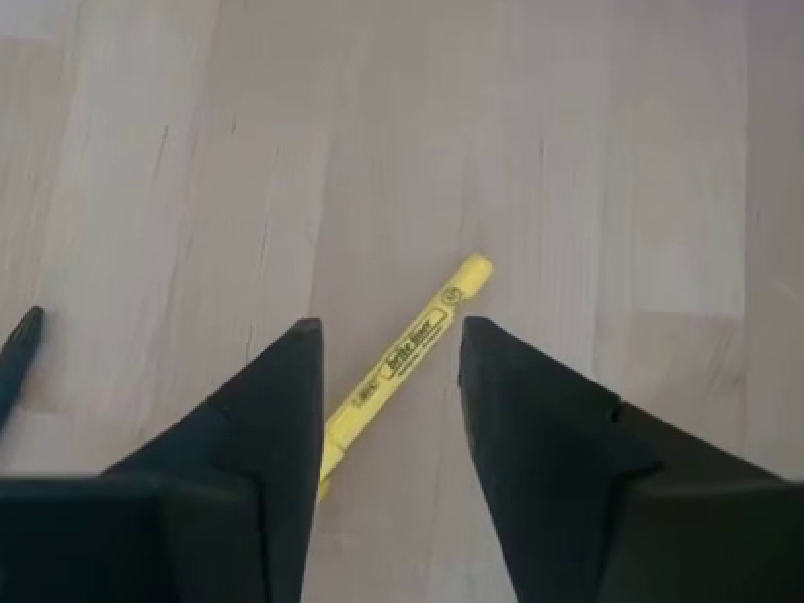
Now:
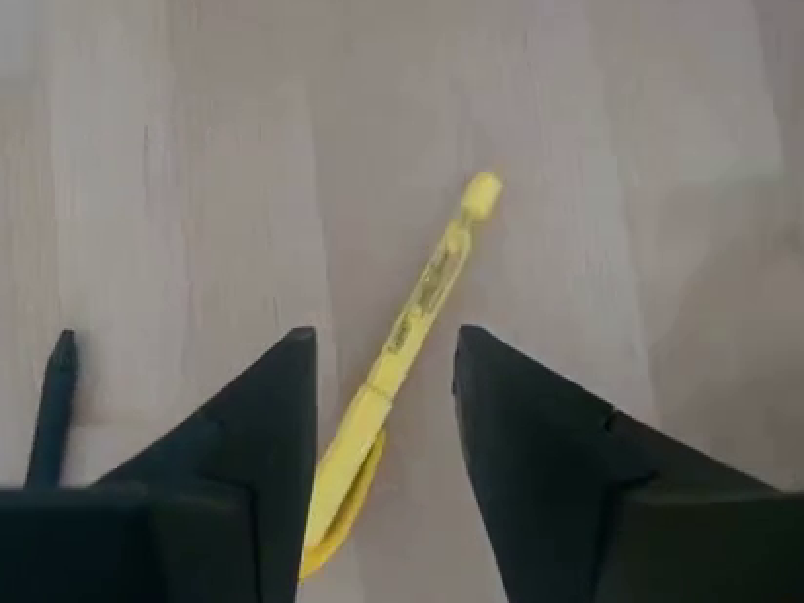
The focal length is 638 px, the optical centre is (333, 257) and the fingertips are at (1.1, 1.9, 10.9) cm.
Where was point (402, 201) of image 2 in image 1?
[396, 263]
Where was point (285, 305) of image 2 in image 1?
[261, 331]
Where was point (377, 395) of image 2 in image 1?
[332, 442]
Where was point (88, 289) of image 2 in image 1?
[69, 268]
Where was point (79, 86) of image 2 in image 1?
[110, 70]
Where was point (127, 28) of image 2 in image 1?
[172, 28]
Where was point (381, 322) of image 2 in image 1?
[350, 374]
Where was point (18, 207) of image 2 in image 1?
[18, 171]
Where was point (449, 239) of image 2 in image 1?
[432, 311]
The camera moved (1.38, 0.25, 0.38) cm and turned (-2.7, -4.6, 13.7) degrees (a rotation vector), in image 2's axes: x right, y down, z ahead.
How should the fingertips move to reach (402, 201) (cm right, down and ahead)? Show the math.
In image 1: (396, 263)
Lens distortion: small
With the camera's turn undone = (396, 263) rotated by (2.7, 4.6, -13.7) degrees = (444, 212)
Parallax in x = 444 - 402 = 42 px
Pixels from centre = 444 - 333 = 111 px
Depth = (focal length * move right - pixels from centre * move ahead) / parallax = (638 * 1.38 - 111 * 0.38) / 42 = (880.44 - 42.18) / 42 = 838.26 / 42 = 20.0 cm
Right of the camera = (x - centre x) * depth / focal length = (402 - 333) * 20.0 / 638 = 2.2 cm
Down from the camera = (y - centre y) * depth / focal length = (201 - 257) * 20.0 / 638 = -1.8 cm
From the fingertips = (right, down, depth) - fingertips = (2.2, -1.8, 20.0) - (1.1, 1.9, 10.9) = (1.1, -3.7, 9.1) cm
Is that point where the fingertips would close? no
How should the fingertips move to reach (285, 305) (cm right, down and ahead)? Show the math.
In image 1: (261, 331)
Lens distortion: small
With the camera's turn undone = (261, 331) rotated by (2.7, 4.6, -13.7) degrees = (328, 309)
Parallax in x = 328 - 285 = 43 px
Pixels from centre = 328 - 333 = -5 px
Depth = (focal length * move right - pixels from centre * move ahead) / parallax = (638 * 1.38 - (-5) * 0.38) / 43 = (880.44 - (-1.9)) / 43 = 882.34 / 43 = 20.5 cm
Right of the camera = (x - centre x) * depth / focal length = (285 - 333) * 20.5 / 638 = -1.5 cm
Down from the camera = (y - centre y) * depth / focal length = (305 - 257) * 20.5 / 638 = 1.5 cm
From the fingertips = (right, down, depth) - fingertips = (-1.5, 1.5, 20.5) - (1.1, 1.9, 10.9) = (-2.6, -0.4, 9.6) cm
Is that point where the fingertips would close? no
